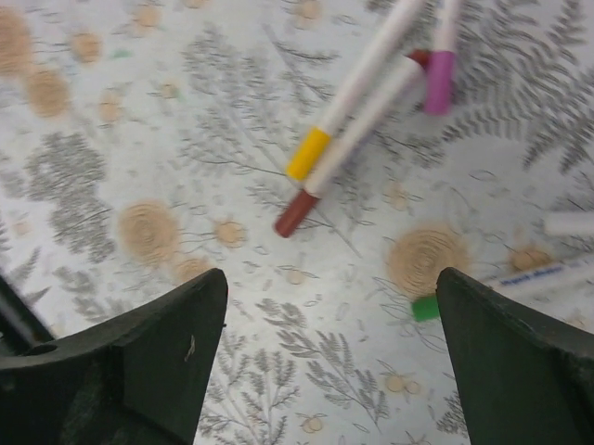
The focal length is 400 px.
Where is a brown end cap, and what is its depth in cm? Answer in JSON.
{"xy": [303, 203], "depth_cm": 22.3}
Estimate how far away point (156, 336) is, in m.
0.091
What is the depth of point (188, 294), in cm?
11.2
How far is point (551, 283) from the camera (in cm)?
21.5
